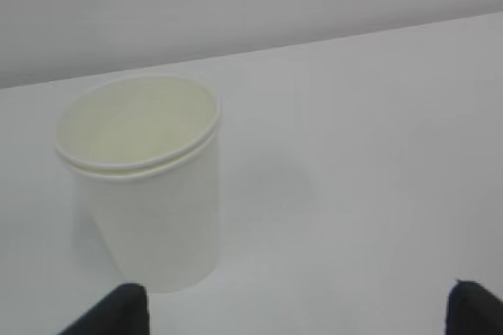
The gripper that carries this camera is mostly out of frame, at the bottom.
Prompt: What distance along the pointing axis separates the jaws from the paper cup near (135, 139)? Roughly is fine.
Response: 16 cm

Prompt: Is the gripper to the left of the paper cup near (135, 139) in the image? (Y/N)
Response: N

